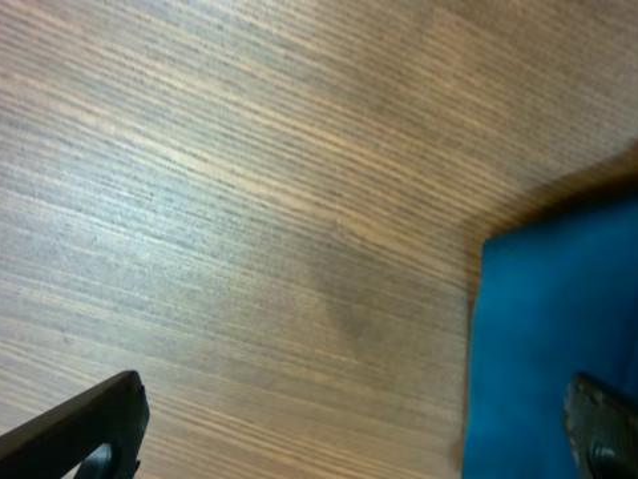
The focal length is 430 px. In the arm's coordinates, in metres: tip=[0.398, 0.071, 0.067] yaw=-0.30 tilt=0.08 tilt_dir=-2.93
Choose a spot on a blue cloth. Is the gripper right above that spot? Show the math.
Blue cloth: at (630, 290)
Spot straight below the gripper: (371, 232)
Offset right in the image ≈ 0.099 m
Offset up in the image ≈ -0.018 m
Image right, in the arm's axes = (cos(yaw), sin(yaw)) = (cos(-0.30), sin(-0.30)) = (0.955, -0.296)
Image up, in the arm's axes = (-sin(yaw), cos(yaw)) = (0.296, 0.955)
Move = offset right × image right + offset up × image up = 0.099 × (0.955, -0.296) + (-0.018) × (0.296, 0.955) = (0.089, -0.046) m
Target = tip + move = (0.398, 0.071) + (0.089, -0.046) = (0.487, 0.025) m
Length of the move = √(0.089² + (-0.046)²) = 0.100 m
Lined up (within 0.02 m)? 0.100 ≥ 0.02, so no
